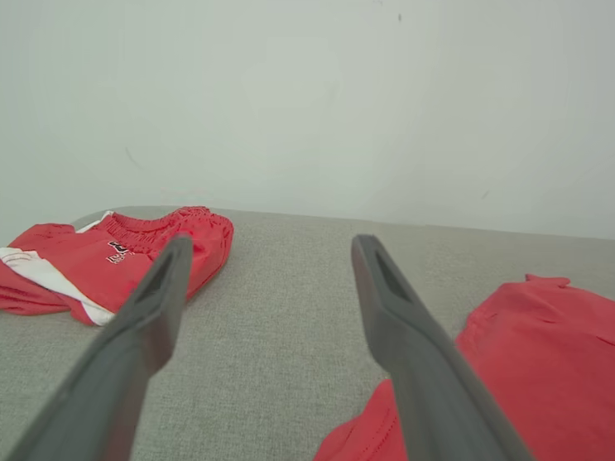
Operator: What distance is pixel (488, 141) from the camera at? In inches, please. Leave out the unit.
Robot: 24.9
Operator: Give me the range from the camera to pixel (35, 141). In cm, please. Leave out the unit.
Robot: 62.7
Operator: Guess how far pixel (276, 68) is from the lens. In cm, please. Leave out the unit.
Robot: 59.0
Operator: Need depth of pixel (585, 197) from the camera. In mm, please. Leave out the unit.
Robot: 670
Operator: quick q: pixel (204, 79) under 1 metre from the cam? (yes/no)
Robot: yes
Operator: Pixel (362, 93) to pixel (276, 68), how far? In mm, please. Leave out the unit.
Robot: 132
